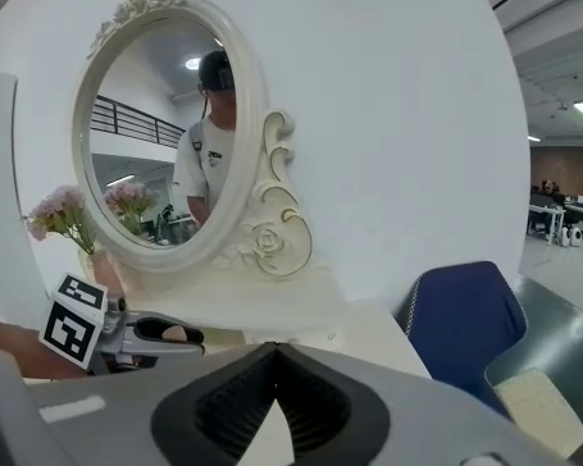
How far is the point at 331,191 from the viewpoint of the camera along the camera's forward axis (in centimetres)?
35.6

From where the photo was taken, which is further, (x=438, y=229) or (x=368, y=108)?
(x=438, y=229)

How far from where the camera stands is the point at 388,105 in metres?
0.318

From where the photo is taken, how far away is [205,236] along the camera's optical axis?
36.2 cm

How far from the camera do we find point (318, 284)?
379mm

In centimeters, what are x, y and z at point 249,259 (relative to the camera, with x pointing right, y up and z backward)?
(-8.5, -5.2, -38.0)

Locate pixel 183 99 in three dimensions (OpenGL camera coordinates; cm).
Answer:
(-23.1, 30.4, -35.2)

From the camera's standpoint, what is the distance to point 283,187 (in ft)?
1.126

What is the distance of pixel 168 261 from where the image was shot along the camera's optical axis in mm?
372

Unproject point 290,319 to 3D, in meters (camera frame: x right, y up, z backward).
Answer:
(-0.001, -0.140, -0.294)

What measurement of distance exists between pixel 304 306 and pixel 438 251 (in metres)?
0.353

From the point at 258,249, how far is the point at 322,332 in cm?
18.9

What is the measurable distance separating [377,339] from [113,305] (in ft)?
1.381

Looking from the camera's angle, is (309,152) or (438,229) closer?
(309,152)

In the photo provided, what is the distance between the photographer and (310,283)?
0.382 metres

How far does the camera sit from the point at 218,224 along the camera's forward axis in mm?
357

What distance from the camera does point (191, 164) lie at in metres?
0.387

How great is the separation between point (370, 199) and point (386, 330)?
259 millimetres

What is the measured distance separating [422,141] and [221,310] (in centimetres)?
51.2

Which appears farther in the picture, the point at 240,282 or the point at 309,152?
the point at 240,282

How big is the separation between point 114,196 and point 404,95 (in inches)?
28.64
